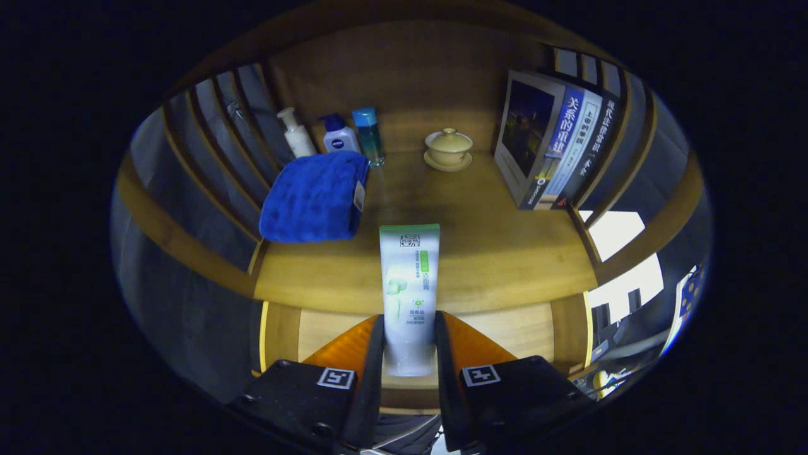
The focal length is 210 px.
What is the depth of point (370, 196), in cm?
37.3
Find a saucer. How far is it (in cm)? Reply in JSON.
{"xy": [461, 166], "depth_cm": 37.3}
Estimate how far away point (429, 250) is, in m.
0.129
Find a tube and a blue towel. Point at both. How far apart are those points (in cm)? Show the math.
Tube: pixel (408, 242), depth ≈ 13.0 cm
Blue towel: pixel (310, 212), depth ≈ 28.6 cm
Gap in the image plane ≈ 15.5 cm
Depth gap = 28.6 − 13.0 = 15.6 cm
Distance = √(gap in the image plane² + depth gap²) = √(15.5² + 15.6²) = 22.0 cm
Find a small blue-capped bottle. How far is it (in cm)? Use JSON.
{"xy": [363, 114], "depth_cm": 29.9}
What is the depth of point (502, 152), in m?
0.359
